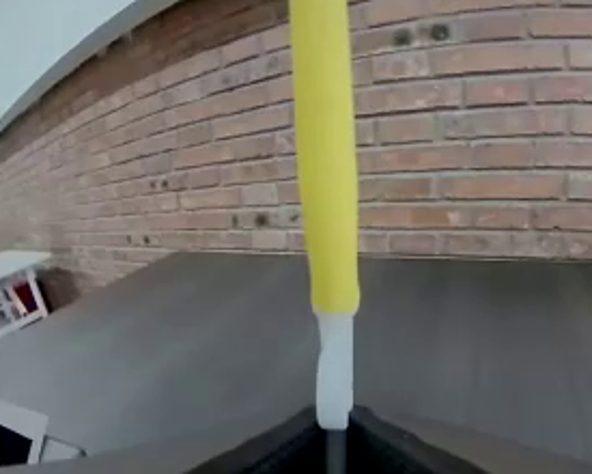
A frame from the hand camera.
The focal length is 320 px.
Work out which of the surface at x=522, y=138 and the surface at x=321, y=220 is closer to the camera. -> The closer one is the surface at x=321, y=220.
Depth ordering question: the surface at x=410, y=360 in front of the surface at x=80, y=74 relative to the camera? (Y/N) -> Y
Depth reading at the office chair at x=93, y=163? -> I don't see the office chair anywhere in the frame.
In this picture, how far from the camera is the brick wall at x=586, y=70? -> About 39 centimeters.
